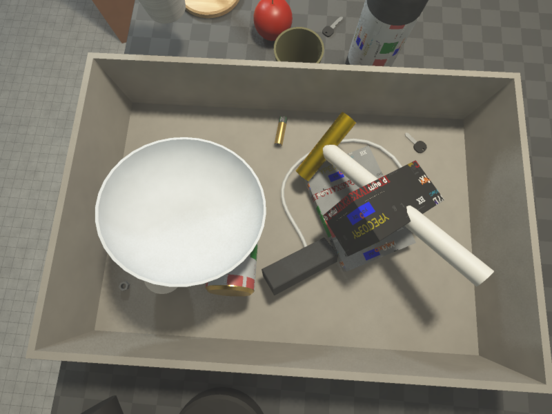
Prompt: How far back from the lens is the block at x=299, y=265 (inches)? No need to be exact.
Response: Maybe 17 inches.

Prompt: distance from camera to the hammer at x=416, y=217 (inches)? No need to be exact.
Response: Looks like 15 inches.

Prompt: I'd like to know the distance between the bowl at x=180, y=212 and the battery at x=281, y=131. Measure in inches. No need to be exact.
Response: About 9 inches apart.

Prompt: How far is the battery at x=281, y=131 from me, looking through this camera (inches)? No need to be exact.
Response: 20 inches from the camera.

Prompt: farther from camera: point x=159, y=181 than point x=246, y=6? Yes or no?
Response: No

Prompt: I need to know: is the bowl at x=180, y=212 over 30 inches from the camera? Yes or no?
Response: No

